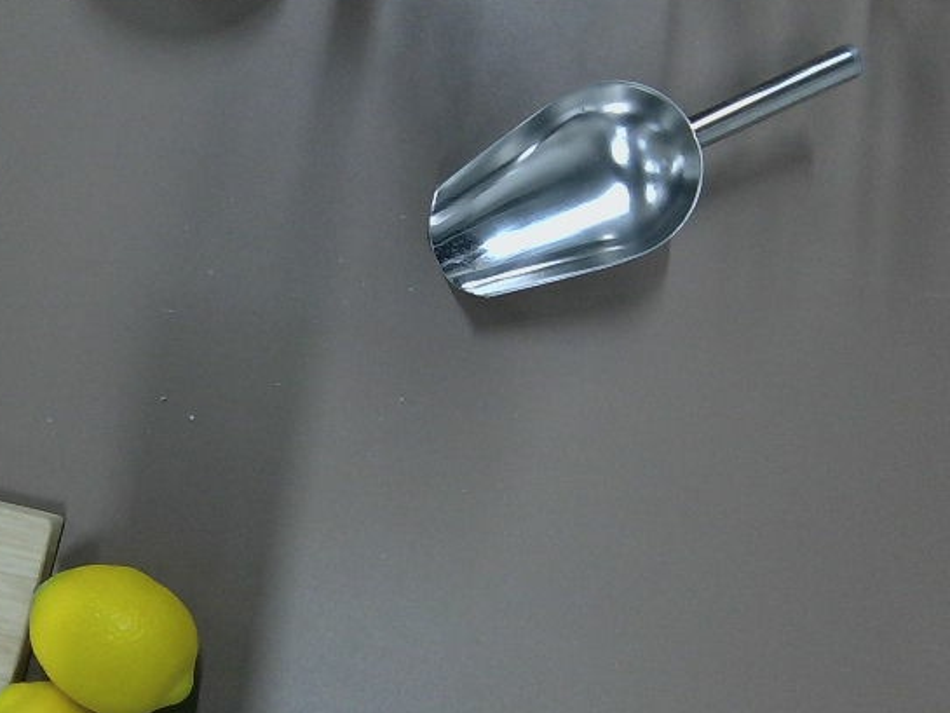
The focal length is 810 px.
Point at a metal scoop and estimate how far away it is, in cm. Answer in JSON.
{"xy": [591, 182], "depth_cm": 44.1}
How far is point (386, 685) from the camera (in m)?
0.438
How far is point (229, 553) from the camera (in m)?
0.445
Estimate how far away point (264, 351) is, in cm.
45.6
